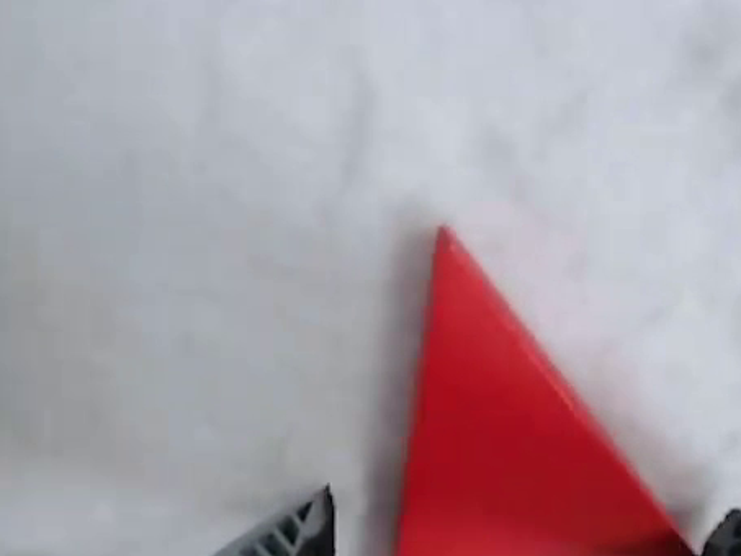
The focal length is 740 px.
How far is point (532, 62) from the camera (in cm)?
9.5
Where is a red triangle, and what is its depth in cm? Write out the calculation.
Pixel: (535, 543)
Edge pixels: (407, 488), (672, 525)
Span in pixels = √((672 - 407)² + (525 - 488)²) = 268 px
True span ≈ 4.2 cm
Distance from the camera = focal length · true span / span in pixels = 740 · 4.2 / 268 = 11.6 cm
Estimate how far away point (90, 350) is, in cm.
11.4
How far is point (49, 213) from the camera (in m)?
0.105
